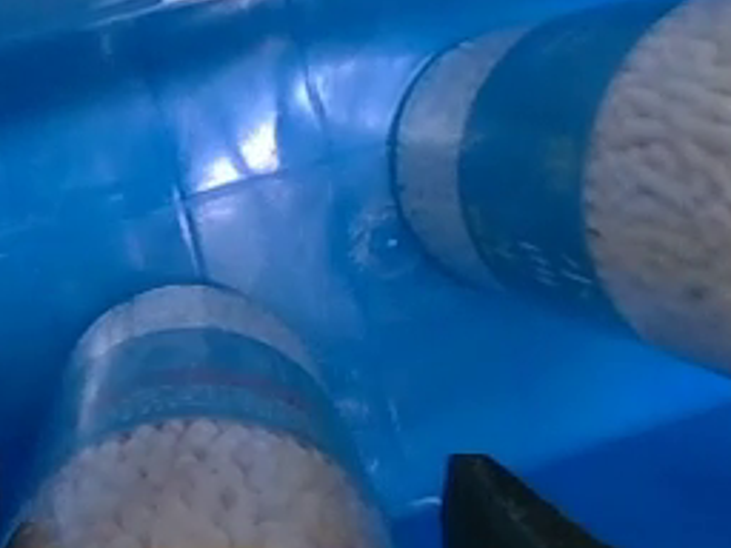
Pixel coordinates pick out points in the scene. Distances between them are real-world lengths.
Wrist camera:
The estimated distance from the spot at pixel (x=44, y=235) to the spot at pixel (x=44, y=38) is 4 cm.
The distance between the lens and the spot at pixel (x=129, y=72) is 24 cm.
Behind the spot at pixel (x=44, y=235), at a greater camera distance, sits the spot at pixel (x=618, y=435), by 4 cm.
